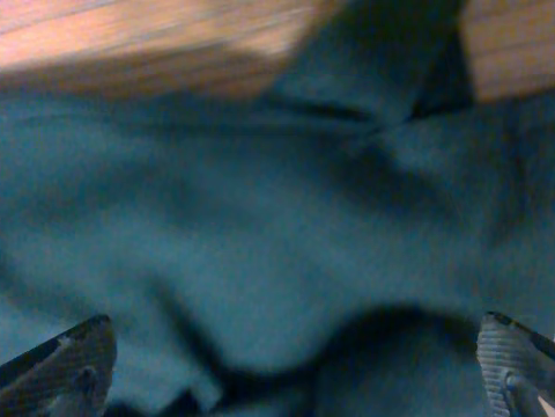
Q: Homework: given the wrist camera view, must the robot's hand move up or down to point directly at the cloth at pixel (295, 231)?
A: Nudge it up.
Q: How far does the TCP still need to travel forward to reach the level of the cloth at pixel (295, 231)?
A: About 1.4 inches, forward only.
